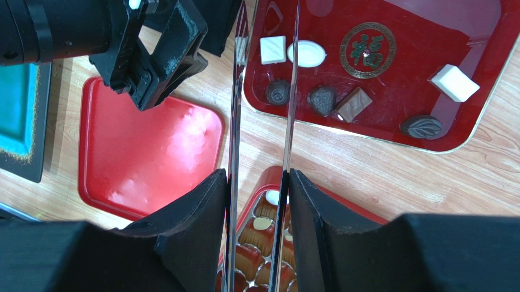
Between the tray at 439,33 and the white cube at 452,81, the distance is 5.0 cm.
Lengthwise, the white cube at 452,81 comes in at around 3.7 cm.
